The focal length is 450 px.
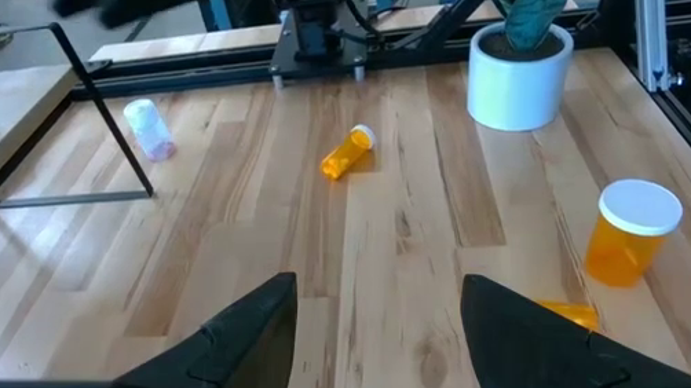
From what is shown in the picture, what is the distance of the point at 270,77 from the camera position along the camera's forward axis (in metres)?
0.613

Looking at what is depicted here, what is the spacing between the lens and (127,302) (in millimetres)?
371

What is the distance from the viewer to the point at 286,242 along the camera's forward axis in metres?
0.395

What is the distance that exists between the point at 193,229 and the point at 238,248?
5.9 cm

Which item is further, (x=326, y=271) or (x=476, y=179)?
(x=476, y=179)

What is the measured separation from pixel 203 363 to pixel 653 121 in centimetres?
51.7

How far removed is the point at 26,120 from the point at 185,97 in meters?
0.313

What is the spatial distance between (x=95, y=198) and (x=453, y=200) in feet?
1.233

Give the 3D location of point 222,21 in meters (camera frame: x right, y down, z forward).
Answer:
(-0.448, -0.626, 1.653)

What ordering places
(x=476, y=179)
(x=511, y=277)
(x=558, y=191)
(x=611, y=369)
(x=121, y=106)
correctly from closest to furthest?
1. (x=611, y=369)
2. (x=511, y=277)
3. (x=558, y=191)
4. (x=476, y=179)
5. (x=121, y=106)

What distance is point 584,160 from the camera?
0.420 meters

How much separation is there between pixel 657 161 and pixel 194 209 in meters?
0.439

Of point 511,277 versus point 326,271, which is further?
point 326,271

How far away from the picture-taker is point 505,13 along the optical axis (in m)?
0.415

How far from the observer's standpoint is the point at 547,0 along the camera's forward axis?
383 mm

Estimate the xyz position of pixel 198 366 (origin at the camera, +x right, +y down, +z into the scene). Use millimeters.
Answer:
(-20, 24, 60)

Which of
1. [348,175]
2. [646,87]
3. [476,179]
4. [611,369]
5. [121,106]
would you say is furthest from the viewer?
[121,106]

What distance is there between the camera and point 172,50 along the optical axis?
0.711 metres

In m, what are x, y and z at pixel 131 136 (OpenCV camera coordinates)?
(-0.269, -0.071, 0.563)

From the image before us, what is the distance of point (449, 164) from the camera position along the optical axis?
0.442 meters

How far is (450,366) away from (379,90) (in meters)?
0.367

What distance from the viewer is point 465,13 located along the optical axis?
0.548 m

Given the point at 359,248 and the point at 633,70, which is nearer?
the point at 359,248
